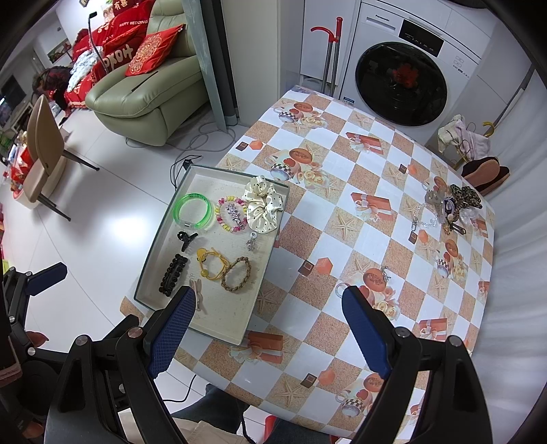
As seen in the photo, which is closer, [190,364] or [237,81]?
[190,364]

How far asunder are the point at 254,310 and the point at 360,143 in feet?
1.468

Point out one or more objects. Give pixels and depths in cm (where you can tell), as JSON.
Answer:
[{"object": "washing machine", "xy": [403, 79], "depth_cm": 63.1}, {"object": "grey tray", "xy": [228, 310], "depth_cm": 33.9}, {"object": "green bangle", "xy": [193, 211]}, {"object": "cream scrunchie", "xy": [263, 205], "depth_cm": 37.9}, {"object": "small silver charm", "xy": [384, 274], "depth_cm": 35.3}]

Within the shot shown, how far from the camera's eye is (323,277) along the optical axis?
0.358 metres

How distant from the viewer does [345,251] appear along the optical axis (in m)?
0.371

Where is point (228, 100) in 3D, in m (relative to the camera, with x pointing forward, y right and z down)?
(1.003, -0.221, -0.745)

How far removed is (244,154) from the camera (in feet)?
1.464

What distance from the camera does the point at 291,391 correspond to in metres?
0.289

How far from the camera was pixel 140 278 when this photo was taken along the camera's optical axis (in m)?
0.325

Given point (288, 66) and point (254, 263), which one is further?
point (288, 66)

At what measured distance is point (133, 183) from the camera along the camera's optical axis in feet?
3.632

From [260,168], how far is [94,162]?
5.465 feet

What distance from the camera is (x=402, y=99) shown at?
28.97 inches

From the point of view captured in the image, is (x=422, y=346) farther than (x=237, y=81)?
No

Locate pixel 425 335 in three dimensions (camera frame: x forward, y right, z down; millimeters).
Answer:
(307, 325, 212)

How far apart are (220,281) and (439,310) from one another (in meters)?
0.462

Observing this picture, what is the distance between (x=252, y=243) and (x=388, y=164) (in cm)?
37.7

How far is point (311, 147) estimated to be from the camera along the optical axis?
1.473ft
